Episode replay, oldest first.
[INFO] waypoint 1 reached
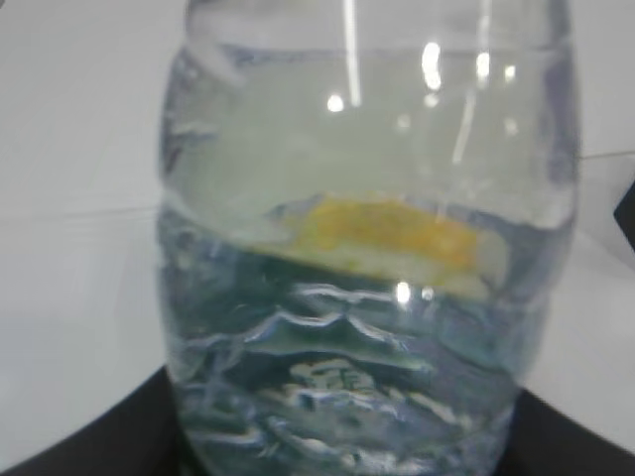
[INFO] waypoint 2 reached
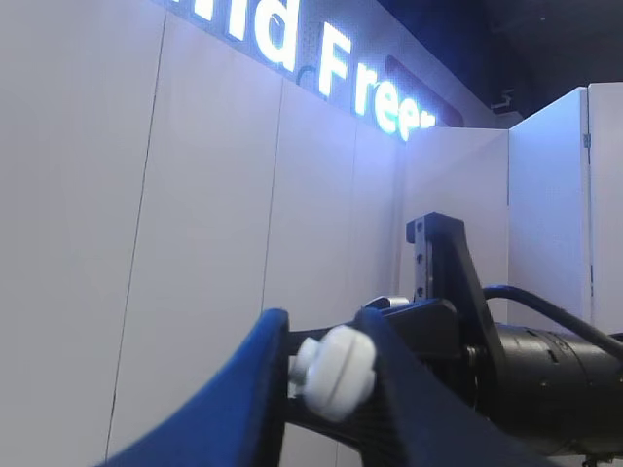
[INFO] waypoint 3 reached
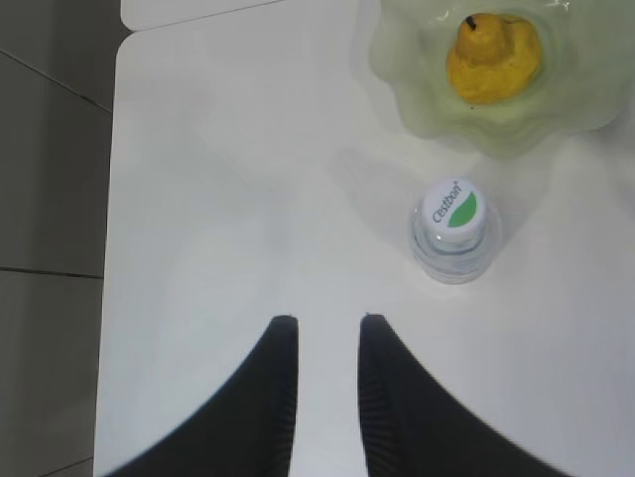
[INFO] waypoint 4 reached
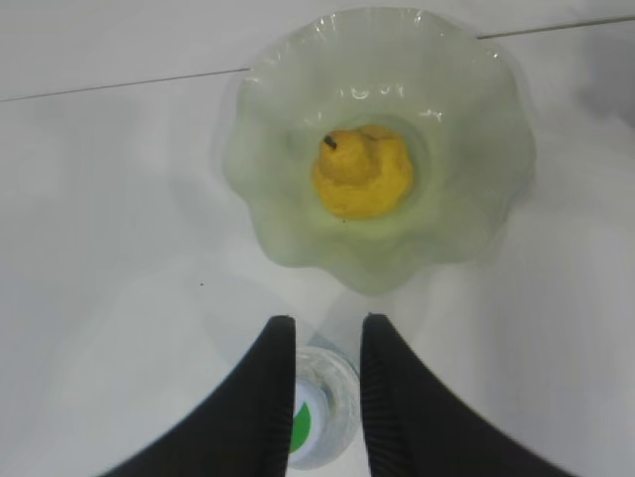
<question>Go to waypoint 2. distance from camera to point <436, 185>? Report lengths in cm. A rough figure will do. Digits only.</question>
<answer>197</answer>
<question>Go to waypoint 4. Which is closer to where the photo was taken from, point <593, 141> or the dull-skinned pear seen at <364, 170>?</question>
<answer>dull-skinned pear seen at <364, 170></answer>
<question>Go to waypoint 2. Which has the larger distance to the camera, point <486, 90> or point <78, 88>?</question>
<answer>point <486, 90></answer>
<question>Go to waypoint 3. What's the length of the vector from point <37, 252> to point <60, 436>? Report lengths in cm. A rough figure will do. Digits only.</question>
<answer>37</answer>
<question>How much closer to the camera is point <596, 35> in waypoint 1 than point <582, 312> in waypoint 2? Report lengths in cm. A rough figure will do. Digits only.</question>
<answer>94</answer>
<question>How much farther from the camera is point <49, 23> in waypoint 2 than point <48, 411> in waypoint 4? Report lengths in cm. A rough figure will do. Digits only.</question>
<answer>65</answer>
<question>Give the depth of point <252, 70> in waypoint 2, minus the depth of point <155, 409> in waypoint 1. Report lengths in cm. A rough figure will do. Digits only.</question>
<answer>138</answer>
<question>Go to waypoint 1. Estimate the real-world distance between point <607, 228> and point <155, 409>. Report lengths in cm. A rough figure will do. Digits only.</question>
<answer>40</answer>
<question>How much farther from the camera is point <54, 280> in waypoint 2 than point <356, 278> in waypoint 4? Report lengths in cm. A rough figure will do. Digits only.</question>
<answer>65</answer>
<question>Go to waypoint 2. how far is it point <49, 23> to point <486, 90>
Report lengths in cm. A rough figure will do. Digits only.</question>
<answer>352</answer>
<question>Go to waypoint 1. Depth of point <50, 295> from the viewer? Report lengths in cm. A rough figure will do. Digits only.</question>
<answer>38</answer>
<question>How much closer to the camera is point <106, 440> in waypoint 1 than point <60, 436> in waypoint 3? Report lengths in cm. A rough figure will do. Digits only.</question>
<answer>92</answer>
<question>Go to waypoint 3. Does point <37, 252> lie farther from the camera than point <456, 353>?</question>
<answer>yes</answer>
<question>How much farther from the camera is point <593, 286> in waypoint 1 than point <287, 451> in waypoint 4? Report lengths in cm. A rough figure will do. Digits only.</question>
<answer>25</answer>
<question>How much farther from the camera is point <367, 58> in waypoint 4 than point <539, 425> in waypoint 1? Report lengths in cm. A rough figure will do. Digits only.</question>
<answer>32</answer>
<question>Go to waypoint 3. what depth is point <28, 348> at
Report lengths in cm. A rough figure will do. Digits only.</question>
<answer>93</answer>
